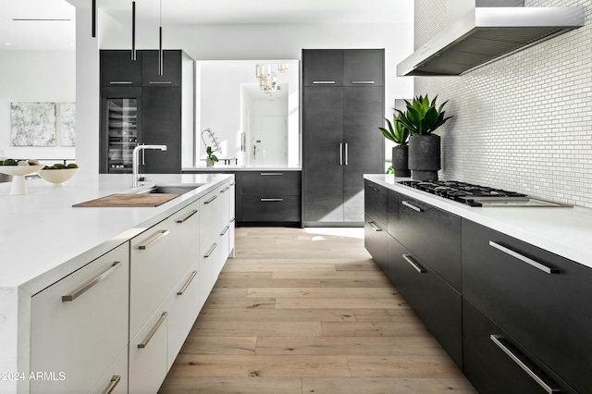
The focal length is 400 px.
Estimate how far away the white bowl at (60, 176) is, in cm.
221.7
